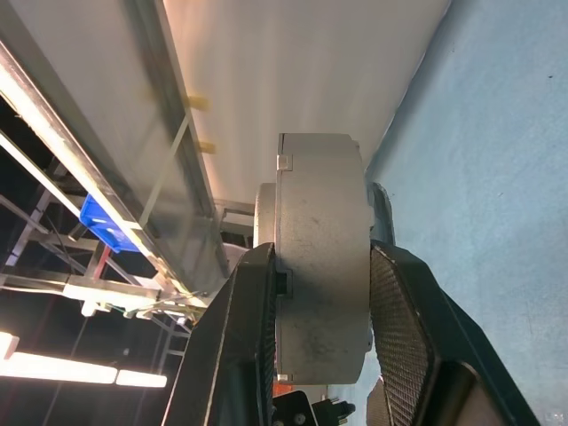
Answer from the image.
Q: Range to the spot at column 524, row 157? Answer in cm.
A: 23.7 centimeters.
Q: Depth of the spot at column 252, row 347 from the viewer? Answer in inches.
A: 2.4 inches.
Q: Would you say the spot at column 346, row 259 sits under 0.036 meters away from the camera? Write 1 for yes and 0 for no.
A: 0
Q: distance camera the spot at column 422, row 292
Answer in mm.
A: 70 millimeters.
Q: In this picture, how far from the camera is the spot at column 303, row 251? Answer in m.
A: 0.091 meters.
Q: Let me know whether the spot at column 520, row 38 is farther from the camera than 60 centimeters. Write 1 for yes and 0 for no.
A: 0
